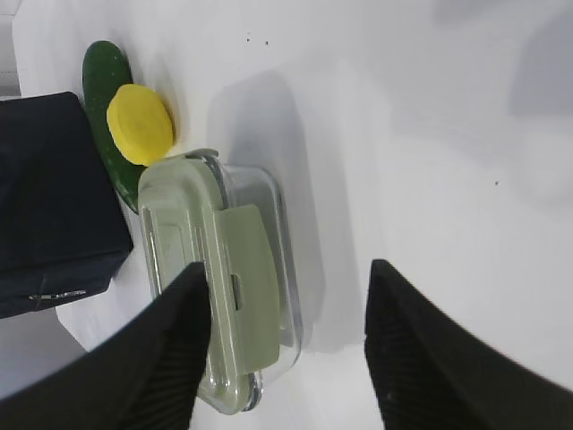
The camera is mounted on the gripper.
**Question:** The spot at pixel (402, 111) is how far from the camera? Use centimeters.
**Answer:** Looks like 18.5 centimeters.

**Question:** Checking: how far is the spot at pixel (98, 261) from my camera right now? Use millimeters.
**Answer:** It's about 467 millimeters away.

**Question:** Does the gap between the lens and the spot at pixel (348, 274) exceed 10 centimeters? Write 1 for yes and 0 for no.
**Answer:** 1

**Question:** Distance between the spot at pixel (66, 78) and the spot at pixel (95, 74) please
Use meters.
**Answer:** ~0.234 meters

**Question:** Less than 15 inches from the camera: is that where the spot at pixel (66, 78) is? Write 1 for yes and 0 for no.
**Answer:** 0

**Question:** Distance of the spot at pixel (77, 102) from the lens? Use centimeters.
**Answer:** Around 53.3 centimeters.

